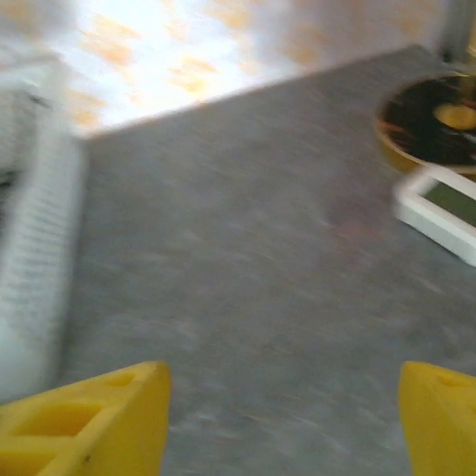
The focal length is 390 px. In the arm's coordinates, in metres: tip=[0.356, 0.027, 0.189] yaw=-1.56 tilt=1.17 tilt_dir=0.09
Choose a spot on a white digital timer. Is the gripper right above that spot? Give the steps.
White digital timer: pixel (468, 218)
Spot straight below the gripper: below the image
Offset right in the image ≈ 0.113 m
Offset up in the image ≈ 0.164 m
Image right, in the arm's axes = (cos(yaw), sin(yaw)) = (cos(-1.56), sin(-1.56)) = (0.011, -1.000)
Image up, in the arm's axes = (-sin(yaw), cos(yaw)) = (1.000, 0.011)
Move = offset right · image right + offset up · image up = 0.113 · (0.011, -1.000) + 0.164 · (1.000, 0.011) = (0.165, -0.111) m
Goal = tip + move = (0.356, 0.027) + (0.165, -0.111) = (0.521, -0.084) m
Distance to move = √(0.165² + (-0.111)²) = 0.199 m
Lined up (within 0.02 m)? 0.199 ≥ 0.02, so no
